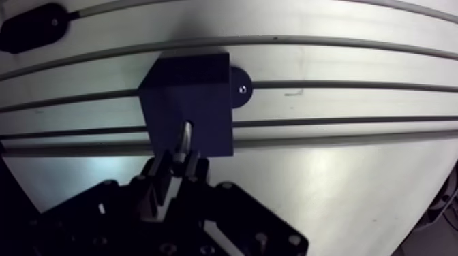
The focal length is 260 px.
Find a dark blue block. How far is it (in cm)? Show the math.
Location: (185, 86)
Edges: (142, 108), (231, 104)
Size in pixels = sqrt((231 - 142)^2 + (108 - 104)^2) = 89 px
Real size ≈ 7.3 cm
Depth = focal length * real size / size in pixels = 260 * 7.3 / 89 = 21.3 cm
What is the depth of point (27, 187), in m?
0.364
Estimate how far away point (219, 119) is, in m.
0.216
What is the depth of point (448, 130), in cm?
31.1
